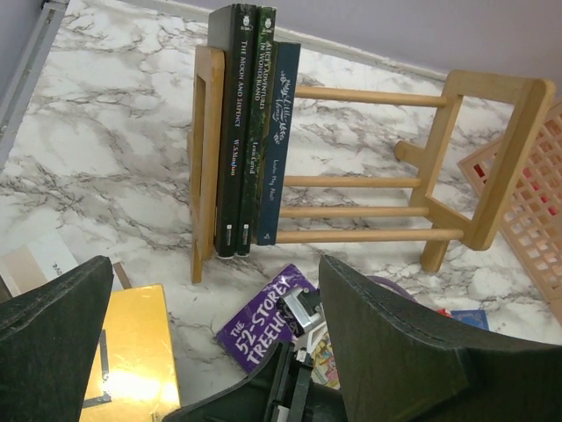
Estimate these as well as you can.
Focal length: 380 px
Lining my fingers up with the blue book at pixel (x=274, y=147) takes a sideways move of 4.8 cm to the right.
The yellow book at pixel (x=132, y=390) sits 22.5 cm from the gripper's fingertips.
The photo places the blue book at pixel (x=274, y=147) at a depth of 35.7 cm.
